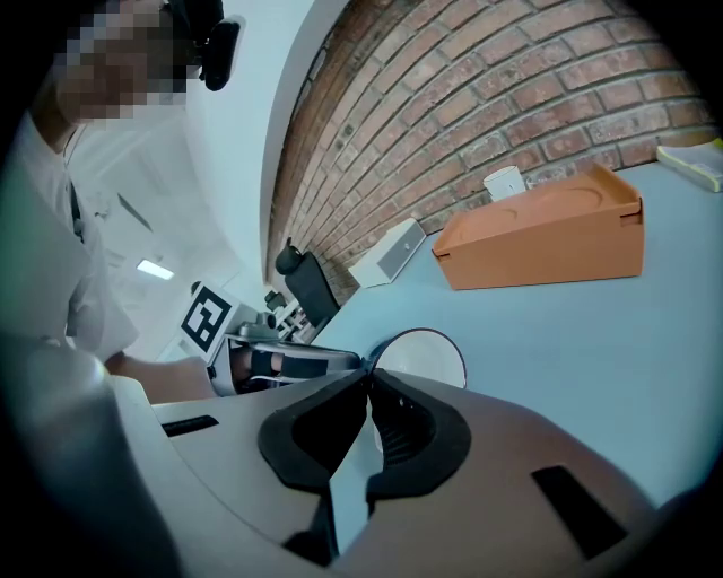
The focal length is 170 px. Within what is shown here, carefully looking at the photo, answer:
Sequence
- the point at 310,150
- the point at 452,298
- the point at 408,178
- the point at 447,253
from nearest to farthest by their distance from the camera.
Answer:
1. the point at 447,253
2. the point at 452,298
3. the point at 408,178
4. the point at 310,150

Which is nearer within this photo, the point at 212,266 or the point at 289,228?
the point at 289,228

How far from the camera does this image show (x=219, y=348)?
0.117 m

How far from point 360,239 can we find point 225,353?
2.396 feet

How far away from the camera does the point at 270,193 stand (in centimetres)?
86.6

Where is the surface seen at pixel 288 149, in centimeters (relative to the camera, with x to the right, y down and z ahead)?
(-36.3, -63.8, 61.6)

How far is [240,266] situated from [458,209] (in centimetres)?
474.7

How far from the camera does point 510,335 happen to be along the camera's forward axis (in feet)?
0.463

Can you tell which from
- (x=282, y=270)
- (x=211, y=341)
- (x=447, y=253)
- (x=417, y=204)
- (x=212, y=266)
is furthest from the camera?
(x=212, y=266)

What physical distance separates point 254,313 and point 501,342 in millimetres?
271

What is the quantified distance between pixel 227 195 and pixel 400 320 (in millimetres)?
1824

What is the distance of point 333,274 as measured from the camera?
1251 mm

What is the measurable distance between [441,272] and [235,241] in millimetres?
3234

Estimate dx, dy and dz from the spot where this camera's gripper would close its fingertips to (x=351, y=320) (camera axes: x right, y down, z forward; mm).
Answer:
(-34, 30, 329)

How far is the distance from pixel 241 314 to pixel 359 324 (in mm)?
271

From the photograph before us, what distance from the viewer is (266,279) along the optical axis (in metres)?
3.516

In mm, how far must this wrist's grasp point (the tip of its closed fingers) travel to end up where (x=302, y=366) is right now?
66

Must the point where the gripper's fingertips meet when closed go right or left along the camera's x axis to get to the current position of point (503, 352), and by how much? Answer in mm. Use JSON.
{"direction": "right", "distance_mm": 138}

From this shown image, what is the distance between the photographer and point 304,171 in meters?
0.671

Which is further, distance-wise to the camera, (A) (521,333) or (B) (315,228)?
(B) (315,228)

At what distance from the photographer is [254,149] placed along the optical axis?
1.763ft

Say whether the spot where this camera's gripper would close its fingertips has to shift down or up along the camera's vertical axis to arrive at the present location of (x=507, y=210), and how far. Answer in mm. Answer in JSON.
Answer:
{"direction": "up", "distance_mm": 157}

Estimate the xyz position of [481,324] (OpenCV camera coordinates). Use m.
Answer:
(0.134, 0.043, 0.177)

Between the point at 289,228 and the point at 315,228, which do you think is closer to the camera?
the point at 315,228

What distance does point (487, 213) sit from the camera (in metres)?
0.212

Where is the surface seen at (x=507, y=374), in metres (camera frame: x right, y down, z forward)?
(0.124, 0.077, 0.117)

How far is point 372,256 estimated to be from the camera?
0.491 meters
